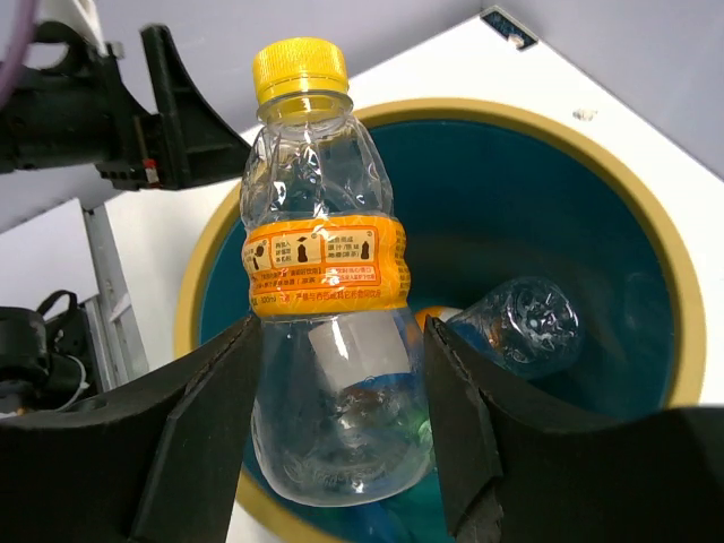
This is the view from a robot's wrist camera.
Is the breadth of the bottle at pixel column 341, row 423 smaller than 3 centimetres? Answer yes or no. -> no
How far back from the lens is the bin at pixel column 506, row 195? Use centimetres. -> ~28.5 centimetres
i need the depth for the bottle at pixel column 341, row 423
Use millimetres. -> ~129 millimetres
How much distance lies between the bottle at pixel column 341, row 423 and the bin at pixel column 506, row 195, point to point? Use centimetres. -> ~20.9 centimetres
